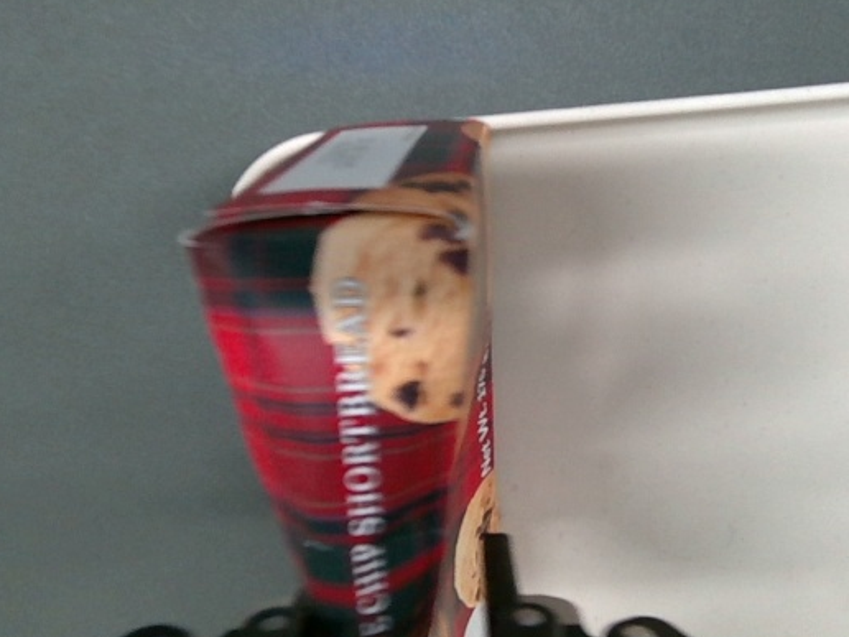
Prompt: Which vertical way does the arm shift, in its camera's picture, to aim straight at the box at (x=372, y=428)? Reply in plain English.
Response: To line up on the box at (x=372, y=428), the camera view shows the gripper should go up.

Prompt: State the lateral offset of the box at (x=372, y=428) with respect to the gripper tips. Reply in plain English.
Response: Measured left/right from the fingertips, the box at (x=372, y=428) sits 1 millimeter to the left.

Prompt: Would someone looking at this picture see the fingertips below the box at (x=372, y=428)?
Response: Yes.

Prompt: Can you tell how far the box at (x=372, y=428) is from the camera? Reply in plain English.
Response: The box at (x=372, y=428) has a depth from the camera of 95 millimeters.

